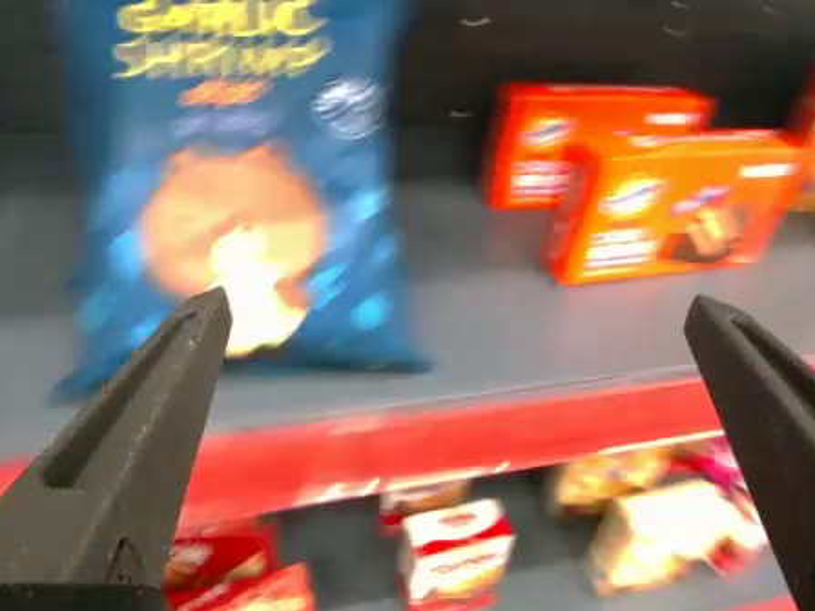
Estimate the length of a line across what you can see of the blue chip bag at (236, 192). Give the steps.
Physical size ≈ 14.2 cm
Opposite edges: (90, 195), (389, 189)
Size in the image = √((389 − 90)² + (195 − 189)²) = 299 px
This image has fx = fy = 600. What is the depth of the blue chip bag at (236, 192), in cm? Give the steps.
Depth = focal length × physical size / size in the image = 600 × 14.2 / 299 = 28.5 cm
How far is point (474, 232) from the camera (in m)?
0.48
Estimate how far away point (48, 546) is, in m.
0.07
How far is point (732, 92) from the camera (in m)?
0.59
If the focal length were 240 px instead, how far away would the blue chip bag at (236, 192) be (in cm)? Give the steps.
Depth = focal length × physical size / size in the image = 240 × 14.2 / 299 = 11.4 cm
